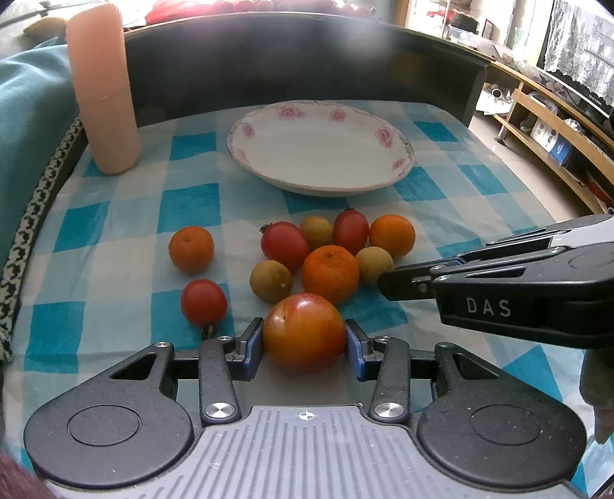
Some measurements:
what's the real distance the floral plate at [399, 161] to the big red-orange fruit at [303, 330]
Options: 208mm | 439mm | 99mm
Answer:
208mm
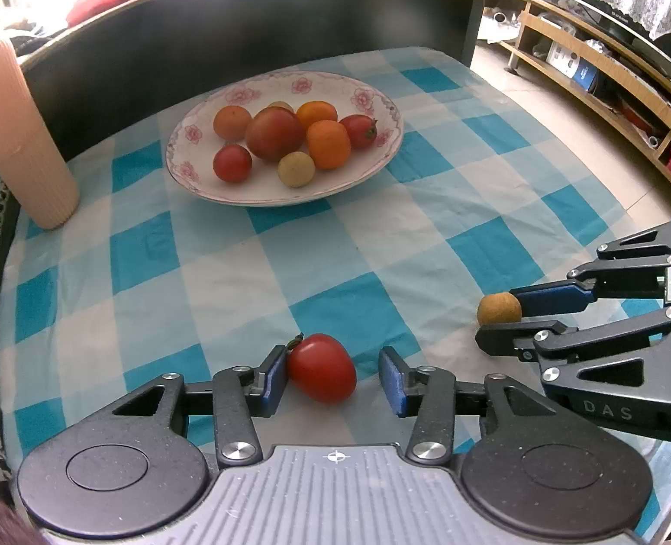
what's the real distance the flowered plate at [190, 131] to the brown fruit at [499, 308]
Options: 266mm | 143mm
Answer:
266mm
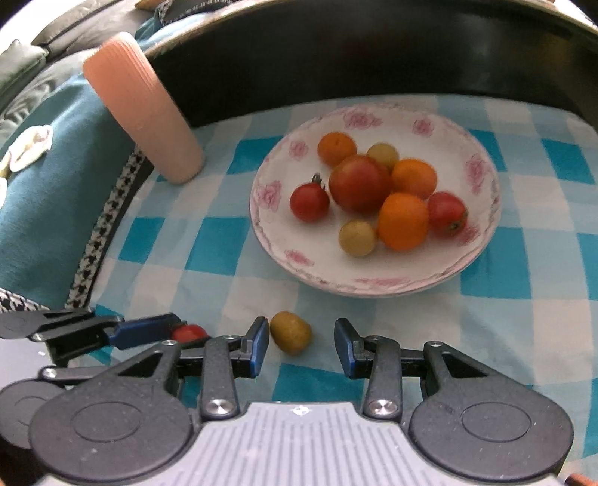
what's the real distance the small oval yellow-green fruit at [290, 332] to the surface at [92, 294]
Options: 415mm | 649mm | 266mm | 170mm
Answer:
266mm
